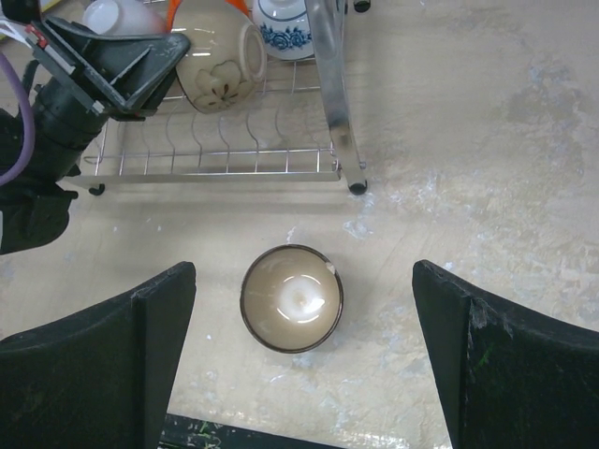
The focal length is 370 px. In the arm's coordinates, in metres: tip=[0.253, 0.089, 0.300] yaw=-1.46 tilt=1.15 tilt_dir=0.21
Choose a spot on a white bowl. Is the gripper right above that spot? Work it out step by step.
White bowl: pixel (282, 19)
Going straight down, the gripper lands at: (363, 302)
Gap right in the picture ≈ -0.068 m
Gap up in the picture ≈ 0.312 m
Picture right, in the arm's axes = (cos(yaw), sin(yaw)) = (cos(-1.46), sin(-1.46)) = (0.111, -0.994)
Picture up, in the arm's axes = (-sin(yaw), cos(yaw)) = (0.994, 0.111)
Move = gap right · picture right + gap up · picture up = -0.068 · (0.111, -0.994) + 0.312 · (0.994, 0.111) = (0.303, 0.102) m
Goal = tip + move = (0.253, 0.089) + (0.303, 0.102) = (0.556, 0.191) m
Length of the move = √(0.303² + 0.102²) = 0.320 m
Lined up (within 0.02 m)? 0.320 ≥ 0.02, so no
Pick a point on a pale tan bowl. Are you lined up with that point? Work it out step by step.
Pale tan bowl: pixel (292, 290)
Going straight down, the gripper lands at: (363, 302)
Gap right in the picture ≈ -0.081 m
Gap up in the picture ≈ 0.014 m
Picture right, in the arm's axes = (cos(yaw), sin(yaw)) = (cos(-1.46), sin(-1.46)) = (0.111, -0.994)
Picture up, in the arm's axes = (-sin(yaw), cos(yaw)) = (0.994, 0.111)
Move = gap right · picture right + gap up · picture up = -0.081 · (0.111, -0.994) + 0.014 · (0.994, 0.111) = (0.005, 0.082) m
Goal = tip + move = (0.253, 0.089) + (0.005, 0.082) = (0.258, 0.171) m
Length of the move = √(0.005² + 0.082²) = 0.082 m
Lined up (within 0.02 m)? 0.082 ≥ 0.02, so no
